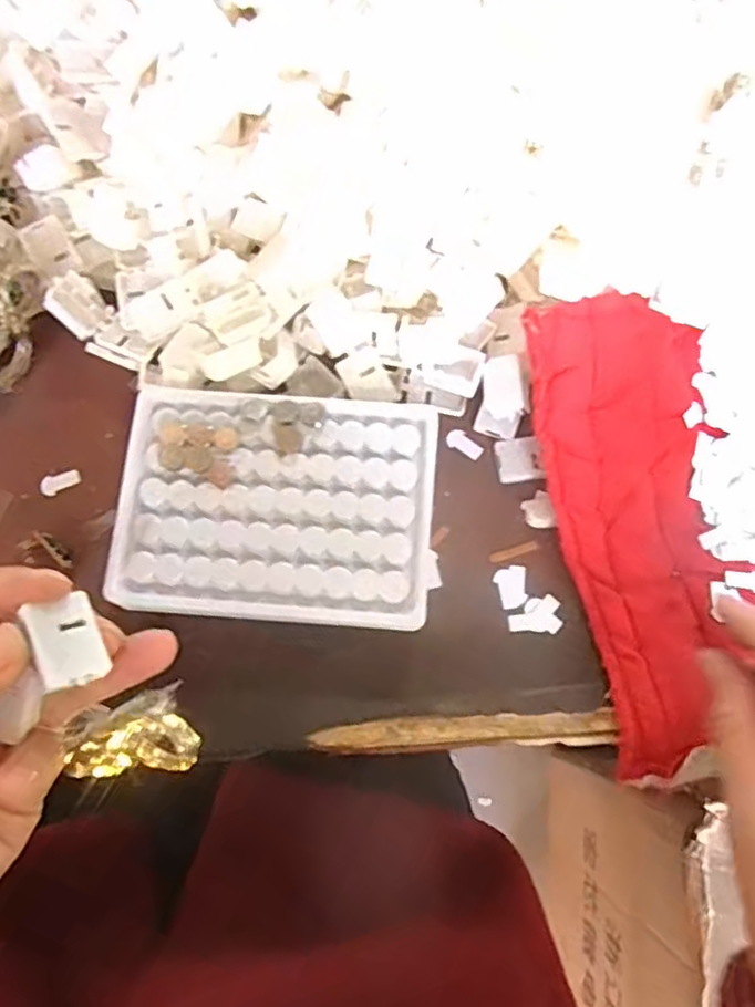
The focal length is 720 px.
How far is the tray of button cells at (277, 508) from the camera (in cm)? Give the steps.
Opposite edges: (118, 497), (432, 520)
True size ≈ 13.6 cm
Apparent size = √((432 − 118)² + (520 − 497)²) = 315 px
Distance = focal length × true size / apparent size = 720 × 13.6 / 315 = 31.1 cm
